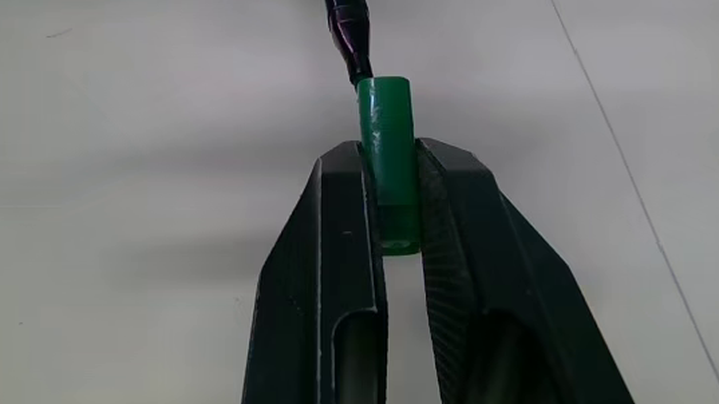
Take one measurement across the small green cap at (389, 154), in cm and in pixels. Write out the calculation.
Physical size ≈ 3.4 cm
Edge pixels: (382, 76), (400, 255)
Size in the image = √((400 − 382)² + (255 − 76)²) = 180 px
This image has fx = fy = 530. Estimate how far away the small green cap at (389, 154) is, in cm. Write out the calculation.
Depth = focal length × physical size / size in the image = 530 × 3.4 / 180 = 10.0 cm
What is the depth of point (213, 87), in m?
0.21
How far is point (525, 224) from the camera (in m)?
0.07
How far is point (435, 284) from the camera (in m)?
0.08
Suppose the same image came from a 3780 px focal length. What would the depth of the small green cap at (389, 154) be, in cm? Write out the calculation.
Depth = focal length × physical size / size in the image = 3780 × 3.4 / 180 = 71.4 cm
